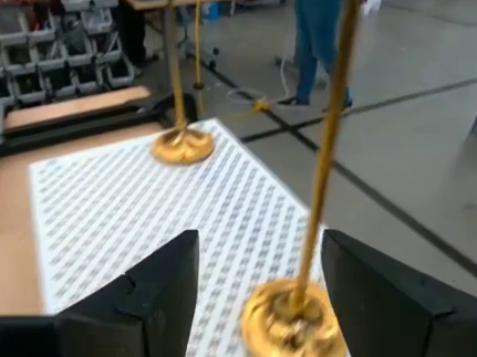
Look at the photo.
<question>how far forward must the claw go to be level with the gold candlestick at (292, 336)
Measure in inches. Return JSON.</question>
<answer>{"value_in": 2.6}</answer>
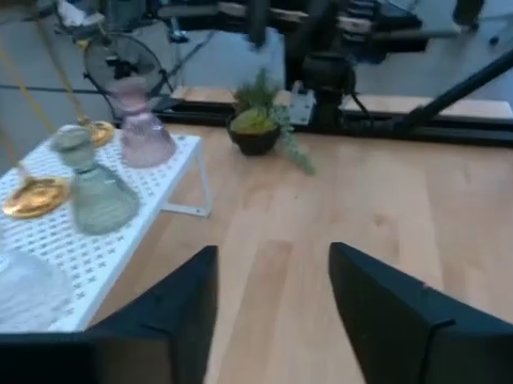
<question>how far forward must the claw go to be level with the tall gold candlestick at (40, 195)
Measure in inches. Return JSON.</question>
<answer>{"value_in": 9.7}</answer>
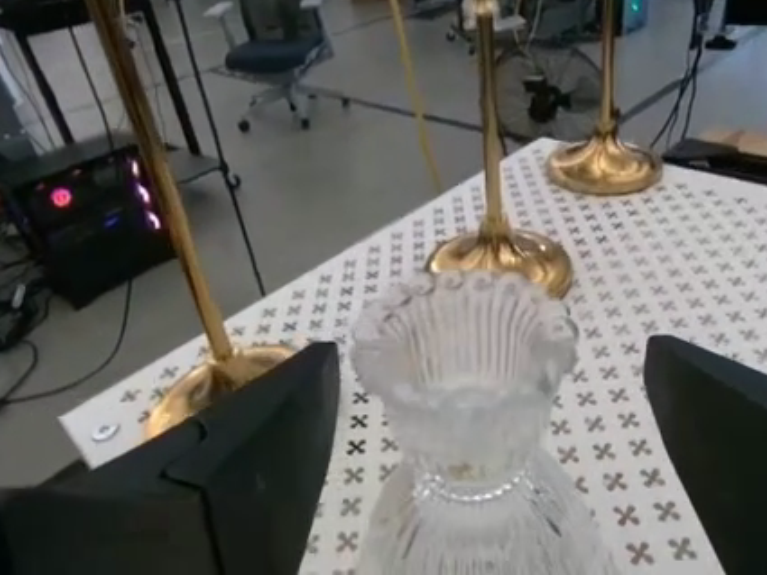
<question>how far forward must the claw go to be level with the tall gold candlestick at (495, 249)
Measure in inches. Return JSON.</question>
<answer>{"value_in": 5.6}</answer>
